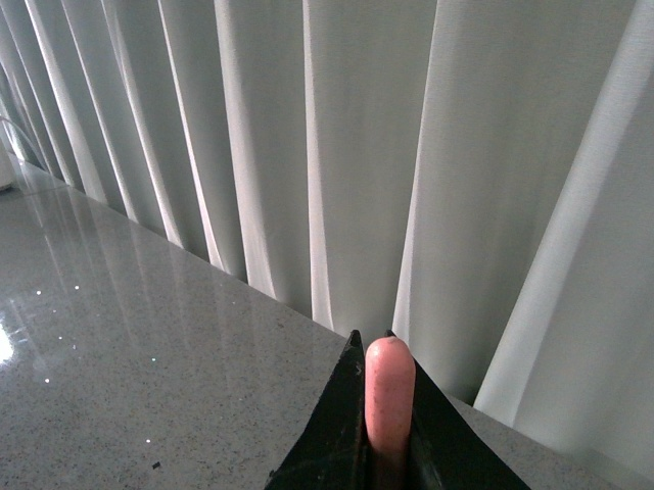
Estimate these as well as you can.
### what depth is the point at (295,280) at
[inches]
about 25.0 inches

### Which of the point at (474,28) or the point at (65,147) is the shorter distance from the camera?
the point at (474,28)

### Would you say the point at (562,266) or the point at (521,374) is farther from the camera?
the point at (521,374)

### The point at (267,336) — depth in inches?
about 23.1 inches

### Find out if the point at (68,264) is farther than 70 inches from the camera
Return a boolean.
false

### Please estimate how far the point at (295,280) lies from the point at (65,147). [inches]
about 33.7 inches

### Give an estimate of the distance between the point at (562,266) and the point at (521,374). [inches]
about 5.3 inches

